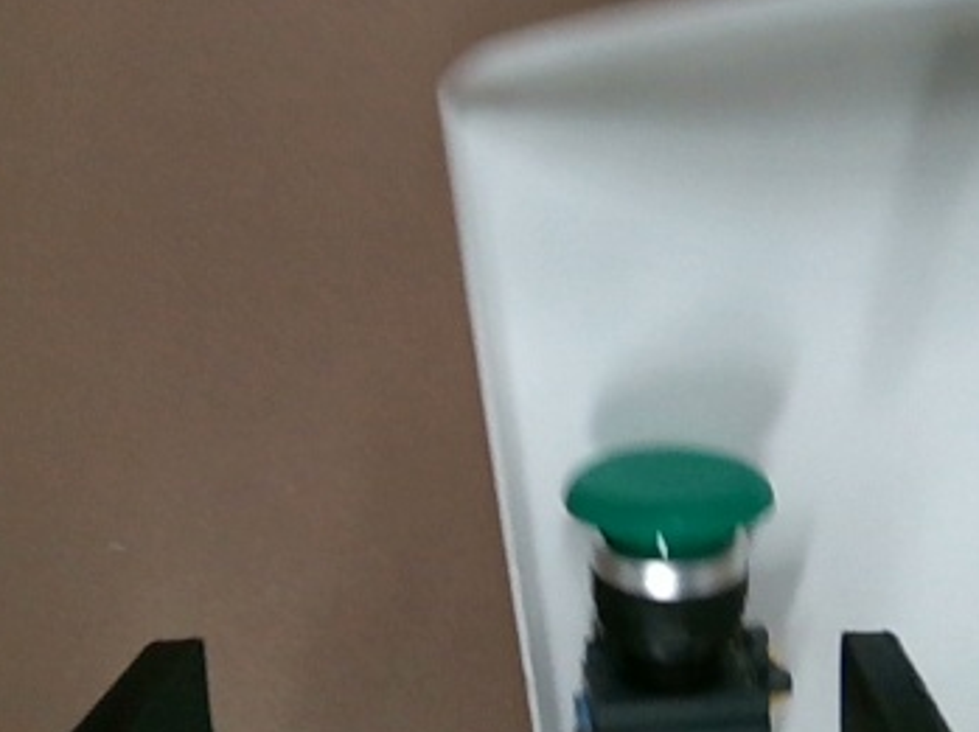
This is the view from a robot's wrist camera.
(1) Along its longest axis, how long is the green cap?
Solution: I'd put the green cap at 5 cm.
